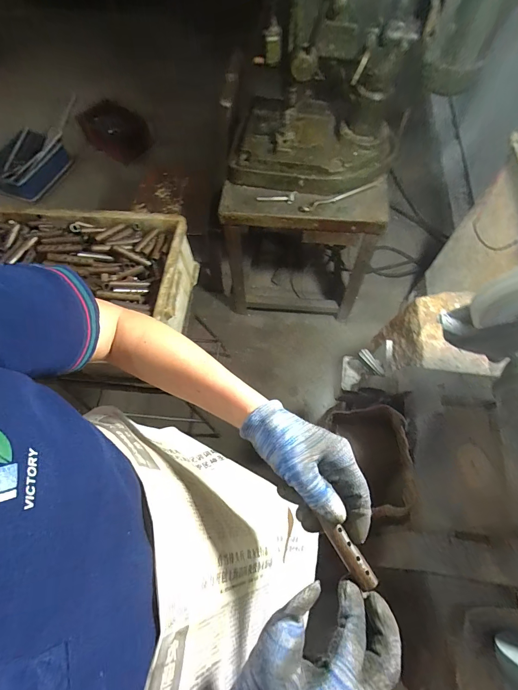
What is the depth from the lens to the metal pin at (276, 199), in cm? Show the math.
Edge pixels: (256, 200), (295, 195)
Actual size across the line of sight ≈ 12.1 cm
Size in the image = sqrt((295 - 256)^2 + (200 - 195)^2) = 39 px
Focal length ≈ 320 px
Distance from the camera = focal length * actual size / size in the image = 320 * 12.1 / 39 = 99.3 cm
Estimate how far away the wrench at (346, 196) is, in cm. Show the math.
Edge pixels: (299, 210), (382, 182)
Actual size across the line of sight ≈ 26.2 cm
Size in the image = sqrt((382 - 299)^2 + (210 - 182)^2) = 88 px
Distance from the camera = focal length * actual size / size in the image = 320 * 26.2 / 88 = 95.3 cm
